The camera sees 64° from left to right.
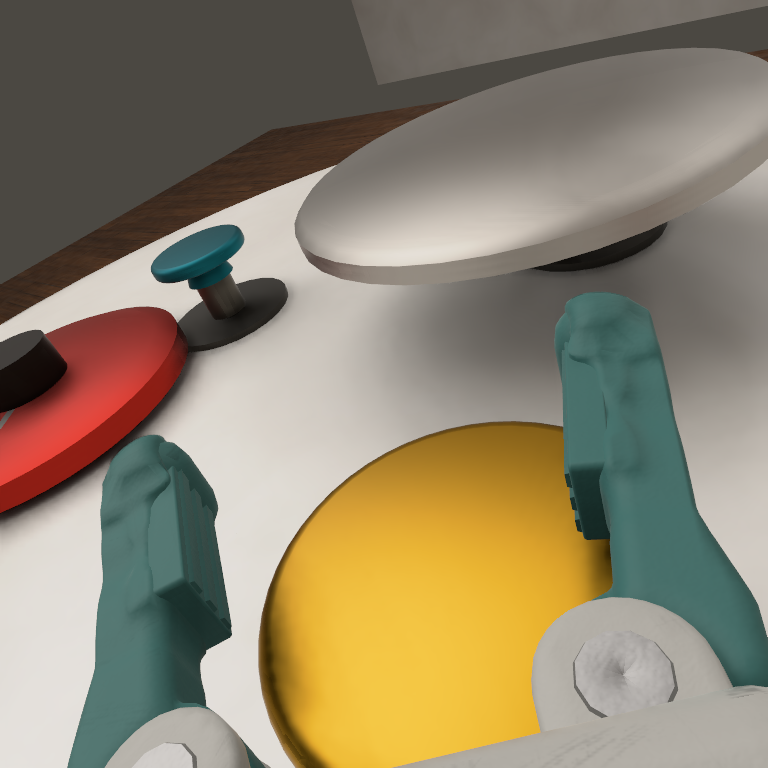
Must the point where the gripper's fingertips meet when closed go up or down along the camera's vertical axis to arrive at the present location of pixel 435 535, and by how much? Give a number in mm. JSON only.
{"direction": "down", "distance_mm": 22}

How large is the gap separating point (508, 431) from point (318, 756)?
66 mm

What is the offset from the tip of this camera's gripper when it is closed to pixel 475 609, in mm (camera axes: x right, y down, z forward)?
(16, 30, -28)

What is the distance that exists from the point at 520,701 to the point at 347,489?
0.06 meters

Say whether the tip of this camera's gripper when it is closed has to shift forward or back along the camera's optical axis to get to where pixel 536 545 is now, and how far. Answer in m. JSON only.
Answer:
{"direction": "back", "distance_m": 0.023}

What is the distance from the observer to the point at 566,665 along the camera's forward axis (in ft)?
0.20

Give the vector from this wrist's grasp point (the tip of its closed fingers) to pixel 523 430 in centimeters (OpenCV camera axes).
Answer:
(3.0, 0.4, 0.0)

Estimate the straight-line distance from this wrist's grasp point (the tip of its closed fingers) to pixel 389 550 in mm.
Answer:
28

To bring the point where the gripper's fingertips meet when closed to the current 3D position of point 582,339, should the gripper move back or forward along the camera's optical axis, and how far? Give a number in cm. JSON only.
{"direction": "back", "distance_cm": 2.2}

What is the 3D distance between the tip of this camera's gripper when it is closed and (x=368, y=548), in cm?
2.7

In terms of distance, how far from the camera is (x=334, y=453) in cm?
30.7

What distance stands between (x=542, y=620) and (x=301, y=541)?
4.8 cm

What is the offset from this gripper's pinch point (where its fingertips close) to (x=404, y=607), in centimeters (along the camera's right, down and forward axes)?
(0.6, 3.1, -2.4)

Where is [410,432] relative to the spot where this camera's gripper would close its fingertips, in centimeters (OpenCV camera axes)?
(1.5, 1.9, 17.7)

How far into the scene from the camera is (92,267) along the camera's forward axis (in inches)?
146.54

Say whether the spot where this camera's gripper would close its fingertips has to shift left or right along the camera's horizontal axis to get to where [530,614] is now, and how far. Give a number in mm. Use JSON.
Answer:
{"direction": "right", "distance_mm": 24}

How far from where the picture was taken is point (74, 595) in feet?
0.94

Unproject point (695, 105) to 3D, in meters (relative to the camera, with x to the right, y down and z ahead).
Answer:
(0.136, -0.122, 0.271)

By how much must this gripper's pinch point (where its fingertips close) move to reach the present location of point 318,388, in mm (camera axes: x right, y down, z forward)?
(-36, -2, 237)

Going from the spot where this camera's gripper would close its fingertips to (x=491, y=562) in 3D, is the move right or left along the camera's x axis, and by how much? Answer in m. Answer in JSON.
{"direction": "right", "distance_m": 0.020}
